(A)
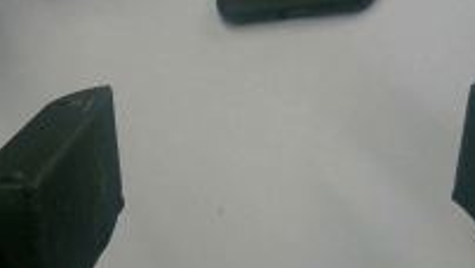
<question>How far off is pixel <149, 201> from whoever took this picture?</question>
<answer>22.1 cm</answer>
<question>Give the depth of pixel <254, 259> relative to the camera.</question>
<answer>19.2 cm</answer>
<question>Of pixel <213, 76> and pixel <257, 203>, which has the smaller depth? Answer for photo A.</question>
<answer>pixel <257, 203></answer>
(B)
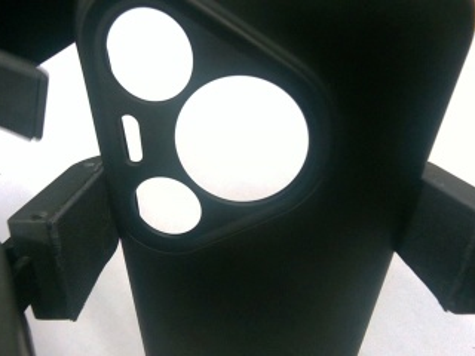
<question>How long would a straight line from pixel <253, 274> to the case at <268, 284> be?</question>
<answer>0.5 cm</answer>
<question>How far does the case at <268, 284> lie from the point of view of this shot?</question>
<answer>9.0 cm</answer>
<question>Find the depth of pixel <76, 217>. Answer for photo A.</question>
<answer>8.4 cm</answer>
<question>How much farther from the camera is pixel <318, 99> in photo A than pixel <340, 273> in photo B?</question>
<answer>12.3 cm</answer>
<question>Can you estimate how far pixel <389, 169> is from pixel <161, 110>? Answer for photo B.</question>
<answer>5.3 cm</answer>
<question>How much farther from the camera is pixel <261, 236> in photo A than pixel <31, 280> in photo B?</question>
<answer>12.9 cm</answer>
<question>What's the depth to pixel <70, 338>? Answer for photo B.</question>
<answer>18.9 cm</answer>
